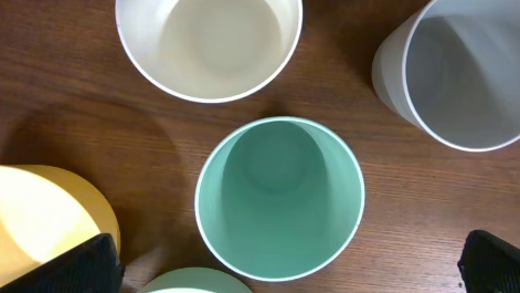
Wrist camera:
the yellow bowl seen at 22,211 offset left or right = 0.18 m to the left
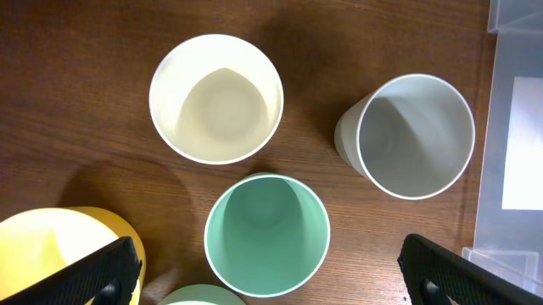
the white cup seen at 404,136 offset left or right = 0.11 m to the right
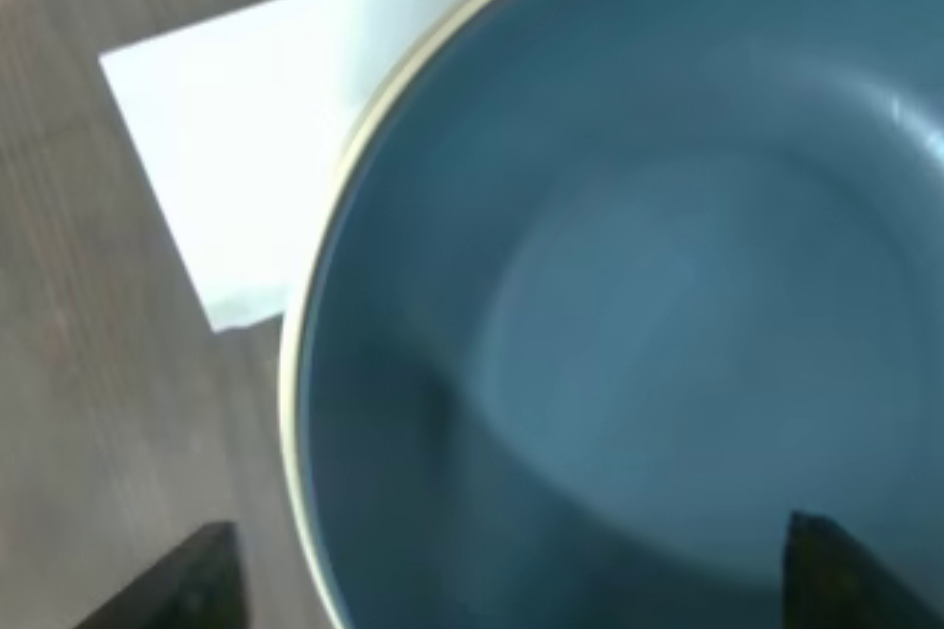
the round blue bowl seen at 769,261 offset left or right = 0.07 m to the right
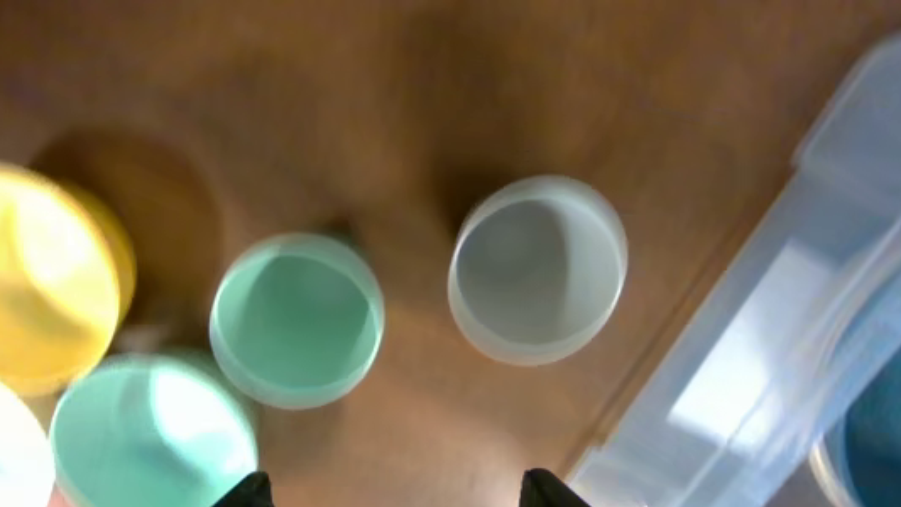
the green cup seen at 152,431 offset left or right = 0.17 m to the left
